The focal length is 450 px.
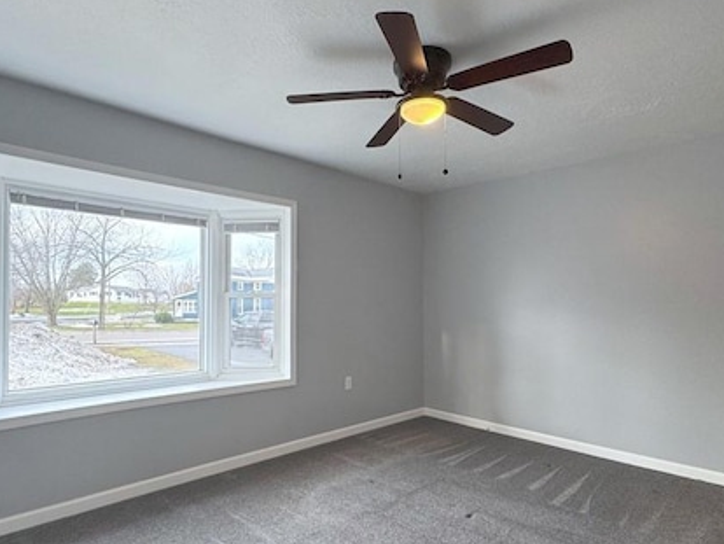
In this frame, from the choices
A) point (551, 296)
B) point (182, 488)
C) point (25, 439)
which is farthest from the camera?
point (551, 296)

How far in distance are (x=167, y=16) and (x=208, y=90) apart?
26.1 inches

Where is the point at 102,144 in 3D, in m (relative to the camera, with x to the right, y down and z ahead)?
(-1.65, -0.80, 2.84)

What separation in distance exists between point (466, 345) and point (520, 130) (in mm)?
2269

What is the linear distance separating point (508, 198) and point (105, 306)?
3662 mm

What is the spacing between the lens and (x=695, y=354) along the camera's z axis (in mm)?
3391

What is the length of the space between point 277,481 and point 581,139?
10.9 ft

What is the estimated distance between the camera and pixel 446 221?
4.91 metres

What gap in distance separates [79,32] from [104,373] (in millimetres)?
2278

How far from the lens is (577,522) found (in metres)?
2.60

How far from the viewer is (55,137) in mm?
2647

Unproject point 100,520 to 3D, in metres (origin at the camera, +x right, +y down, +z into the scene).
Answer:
(-1.54, 1.46, 2.49)

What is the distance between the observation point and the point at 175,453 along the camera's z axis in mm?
3052

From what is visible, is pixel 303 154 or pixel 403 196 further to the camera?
pixel 403 196

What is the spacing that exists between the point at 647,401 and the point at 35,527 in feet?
14.0

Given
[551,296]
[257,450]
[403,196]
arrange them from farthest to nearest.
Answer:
[403,196], [551,296], [257,450]

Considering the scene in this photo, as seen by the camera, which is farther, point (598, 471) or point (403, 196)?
point (403, 196)

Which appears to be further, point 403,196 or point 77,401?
point 403,196

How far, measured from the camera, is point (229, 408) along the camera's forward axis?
11.1 feet

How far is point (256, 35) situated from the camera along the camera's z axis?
2.12 m

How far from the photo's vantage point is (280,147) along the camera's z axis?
3.63 meters

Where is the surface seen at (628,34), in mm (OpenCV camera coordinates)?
(1195, -1062, 2152)

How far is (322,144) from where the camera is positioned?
354 centimetres
